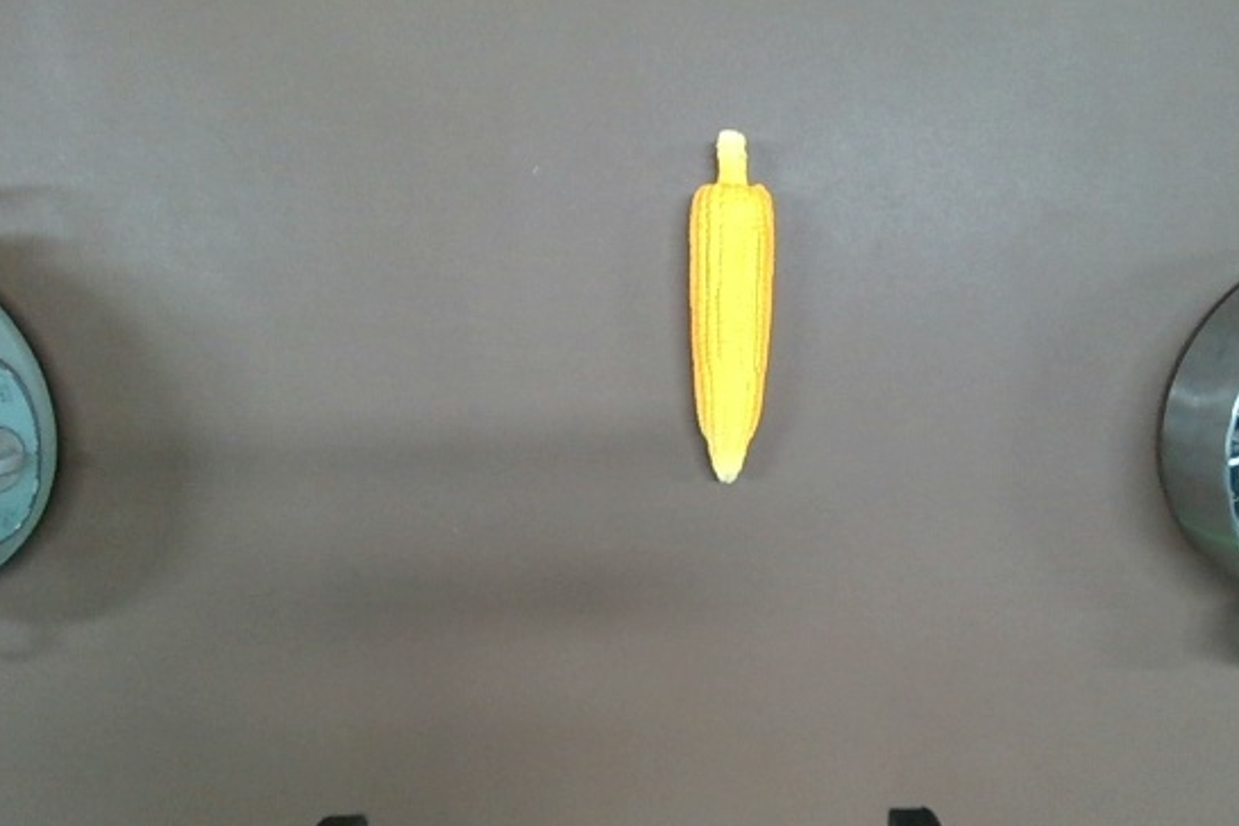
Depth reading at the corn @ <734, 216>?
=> ~49.4 centimeters
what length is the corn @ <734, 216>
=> ~20.3 centimeters
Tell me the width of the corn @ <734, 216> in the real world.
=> ~4.6 centimeters
